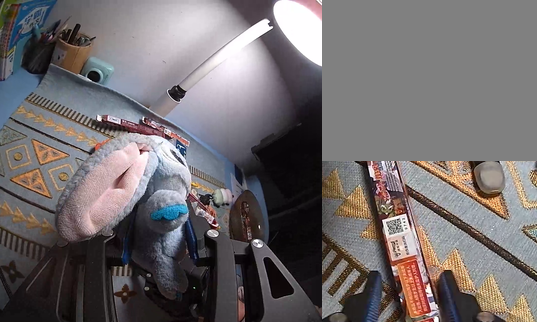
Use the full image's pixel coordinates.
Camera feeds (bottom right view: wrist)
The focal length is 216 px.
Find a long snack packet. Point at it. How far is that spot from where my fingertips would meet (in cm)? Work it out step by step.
Where the fingertips would meet: pixel (408, 278), depth ≈ 12.9 cm
Long snack packet: pixel (402, 253), depth ≈ 12.2 cm
Ahead = object depth − fingertip depth = 12.2 − 12.9 = -0.7 cm
Right of the fingertips ≈ -0.3 cm
Down from the fingertips ≈ -1.6 cm
Distance = √(ahead² + right² + down²) = √((-0.7)² + (-0.3)² + (-1.6)²) = 1.8 cm
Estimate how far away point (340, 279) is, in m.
0.133
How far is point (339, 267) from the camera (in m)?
0.135
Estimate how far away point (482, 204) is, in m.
0.135
